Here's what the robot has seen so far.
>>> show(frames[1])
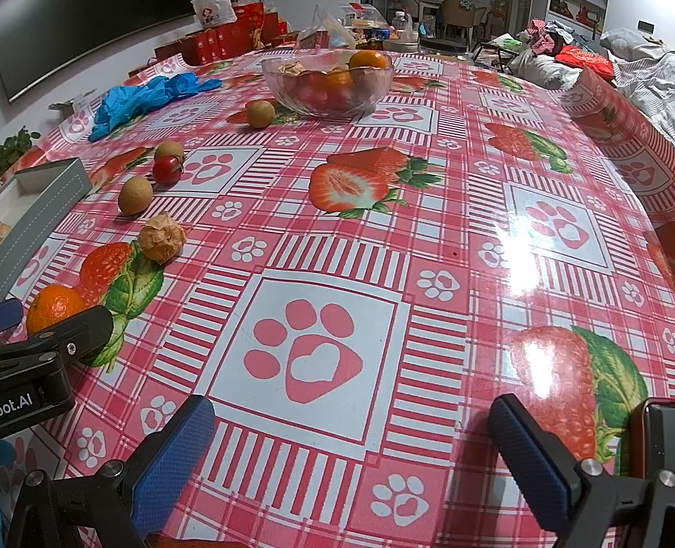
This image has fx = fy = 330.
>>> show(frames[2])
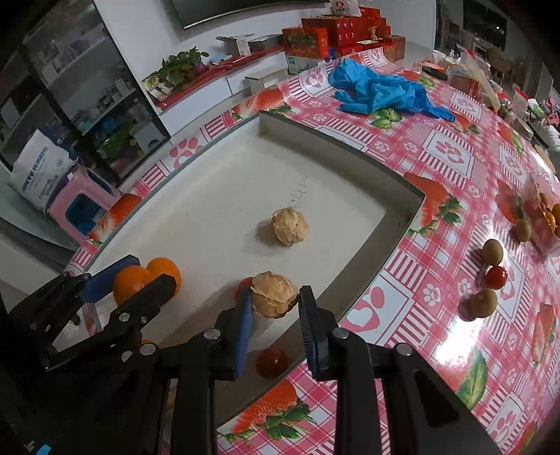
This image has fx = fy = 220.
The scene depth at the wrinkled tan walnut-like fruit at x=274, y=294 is 0.106 meters.
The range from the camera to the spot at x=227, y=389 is 0.136 meters.
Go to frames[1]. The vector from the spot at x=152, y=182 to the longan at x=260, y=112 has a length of 0.109 meters.
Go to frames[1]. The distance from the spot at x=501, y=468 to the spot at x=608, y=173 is 0.308 meters.
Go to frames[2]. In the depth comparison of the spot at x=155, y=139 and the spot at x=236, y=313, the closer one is the spot at x=236, y=313.
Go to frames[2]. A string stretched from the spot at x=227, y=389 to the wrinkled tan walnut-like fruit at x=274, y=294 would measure 0.102 meters.
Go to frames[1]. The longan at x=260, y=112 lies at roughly 0.258 meters from the camera.
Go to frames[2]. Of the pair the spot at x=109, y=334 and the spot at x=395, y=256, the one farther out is the spot at x=395, y=256.
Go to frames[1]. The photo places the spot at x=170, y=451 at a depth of 0.072 meters.
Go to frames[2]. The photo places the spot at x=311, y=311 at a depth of 0.094 meters.
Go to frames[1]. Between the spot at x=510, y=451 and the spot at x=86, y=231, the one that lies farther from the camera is the spot at x=86, y=231.
